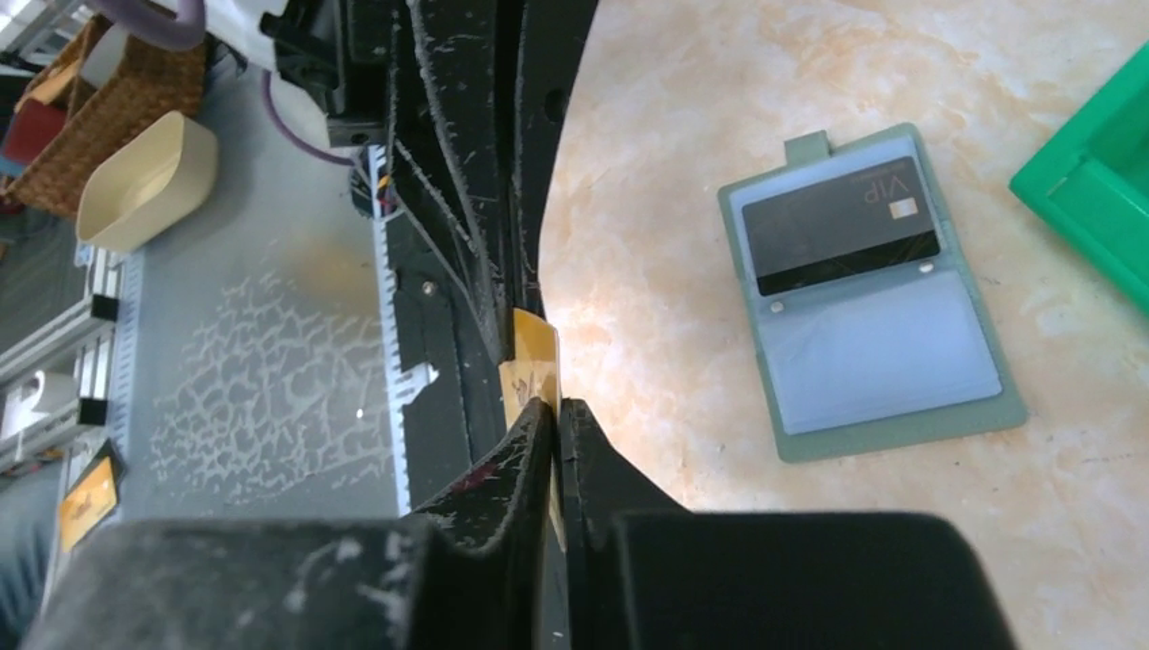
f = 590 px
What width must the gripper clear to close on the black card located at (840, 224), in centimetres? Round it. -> About 5 cm.
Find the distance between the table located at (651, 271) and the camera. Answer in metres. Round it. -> About 0.35 m.
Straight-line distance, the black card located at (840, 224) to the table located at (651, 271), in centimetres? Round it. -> About 11 cm.
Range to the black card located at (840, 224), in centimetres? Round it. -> About 30 cm.
